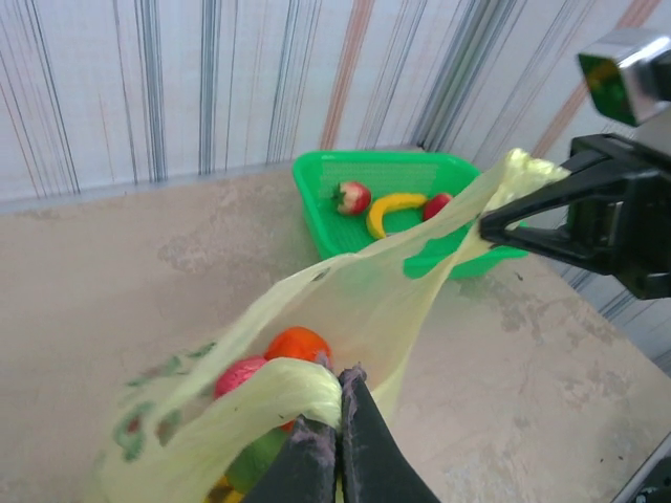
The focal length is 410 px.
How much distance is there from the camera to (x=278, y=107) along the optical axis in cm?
74.8

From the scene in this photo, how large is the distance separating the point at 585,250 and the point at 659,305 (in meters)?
0.636

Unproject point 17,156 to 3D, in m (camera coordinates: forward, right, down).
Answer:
(0.569, -0.443, -0.130)

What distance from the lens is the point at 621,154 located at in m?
0.229

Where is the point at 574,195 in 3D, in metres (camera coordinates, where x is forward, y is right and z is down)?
(0.224, 0.134, -0.030)

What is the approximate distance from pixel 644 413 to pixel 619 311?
0.713ft

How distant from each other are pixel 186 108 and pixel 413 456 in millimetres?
600

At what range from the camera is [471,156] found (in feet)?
3.115

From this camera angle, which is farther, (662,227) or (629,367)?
(629,367)

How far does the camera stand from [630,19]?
0.651m

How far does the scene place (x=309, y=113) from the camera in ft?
2.615

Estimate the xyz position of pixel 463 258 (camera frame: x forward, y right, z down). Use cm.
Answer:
(26.2, 8.5, 0.6)

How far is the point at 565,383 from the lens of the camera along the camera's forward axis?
0.604m

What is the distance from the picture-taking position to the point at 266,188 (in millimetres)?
748

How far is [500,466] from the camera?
0.492 m

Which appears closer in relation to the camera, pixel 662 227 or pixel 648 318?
pixel 662 227

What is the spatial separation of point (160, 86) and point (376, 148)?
519mm

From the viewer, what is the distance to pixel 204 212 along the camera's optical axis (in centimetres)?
66.6

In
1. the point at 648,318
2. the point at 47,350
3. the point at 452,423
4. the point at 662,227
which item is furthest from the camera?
the point at 648,318

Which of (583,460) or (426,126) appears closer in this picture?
(583,460)

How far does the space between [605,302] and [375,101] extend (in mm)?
607

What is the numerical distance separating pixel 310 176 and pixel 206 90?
0.216 meters

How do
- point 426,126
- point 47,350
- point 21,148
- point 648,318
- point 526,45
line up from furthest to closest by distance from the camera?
point 426,126, point 526,45, point 648,318, point 21,148, point 47,350
